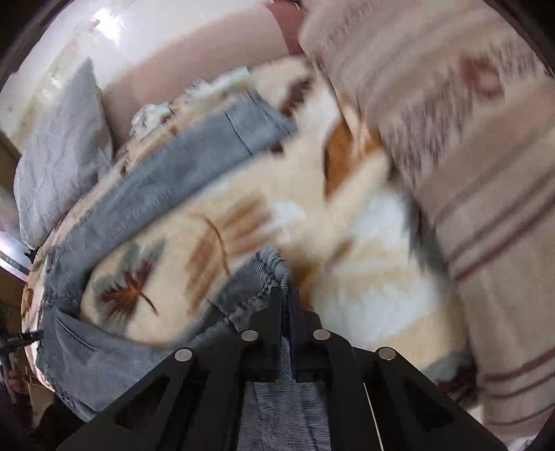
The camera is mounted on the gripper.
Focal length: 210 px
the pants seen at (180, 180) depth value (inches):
9.8
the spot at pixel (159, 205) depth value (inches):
9.6
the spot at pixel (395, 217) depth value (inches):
6.0
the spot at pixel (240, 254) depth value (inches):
7.2
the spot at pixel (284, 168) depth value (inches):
8.4
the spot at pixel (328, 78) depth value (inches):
11.0
